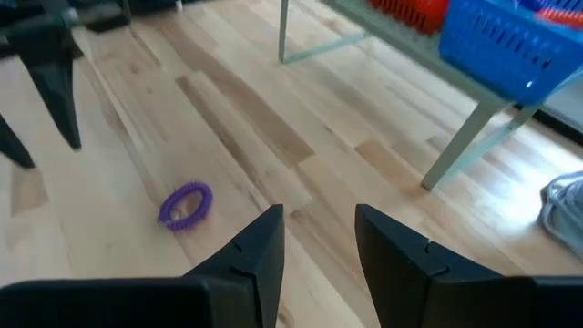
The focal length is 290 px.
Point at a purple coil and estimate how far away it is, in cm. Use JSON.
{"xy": [195, 187], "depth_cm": 31.0}
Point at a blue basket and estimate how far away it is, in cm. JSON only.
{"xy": [519, 53], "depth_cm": 20.4}
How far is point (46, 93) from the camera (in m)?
0.19
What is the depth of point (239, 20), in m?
0.56
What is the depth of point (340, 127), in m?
0.40
